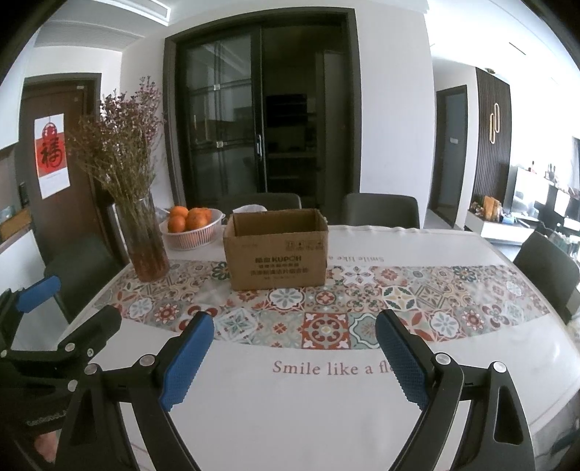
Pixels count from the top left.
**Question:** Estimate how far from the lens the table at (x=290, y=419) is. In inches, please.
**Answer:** About 9.9 inches.

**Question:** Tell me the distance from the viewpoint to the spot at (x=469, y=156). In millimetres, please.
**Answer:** About 2097 millimetres.

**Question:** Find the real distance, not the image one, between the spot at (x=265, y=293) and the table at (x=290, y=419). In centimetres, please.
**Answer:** About 31.3 centimetres.

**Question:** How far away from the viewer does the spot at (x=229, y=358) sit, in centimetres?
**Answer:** About 35.8 centimetres.

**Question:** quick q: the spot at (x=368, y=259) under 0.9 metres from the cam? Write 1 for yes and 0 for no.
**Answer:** 1

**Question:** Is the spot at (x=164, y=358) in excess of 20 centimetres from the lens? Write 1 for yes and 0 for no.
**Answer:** 0

